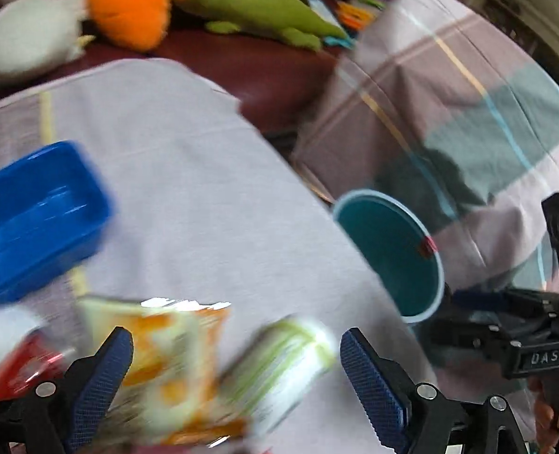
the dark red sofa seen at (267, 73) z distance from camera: 66.7 centimeters
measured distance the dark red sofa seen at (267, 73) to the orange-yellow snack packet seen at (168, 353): 70.3 centimeters
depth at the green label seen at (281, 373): 16.5 centimeters
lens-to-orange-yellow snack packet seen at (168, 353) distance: 14.4 centimeters
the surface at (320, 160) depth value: 55.4 centimeters
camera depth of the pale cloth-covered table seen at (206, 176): 30.2 centimeters
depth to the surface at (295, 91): 68.0 centimeters
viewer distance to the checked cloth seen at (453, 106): 41.7 centimeters
